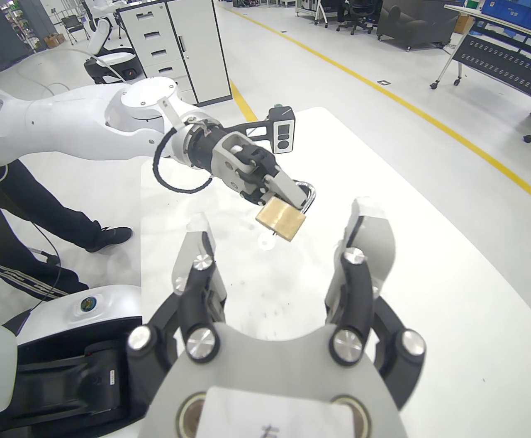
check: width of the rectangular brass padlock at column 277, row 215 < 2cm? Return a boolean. False
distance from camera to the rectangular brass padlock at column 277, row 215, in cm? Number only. 21.9
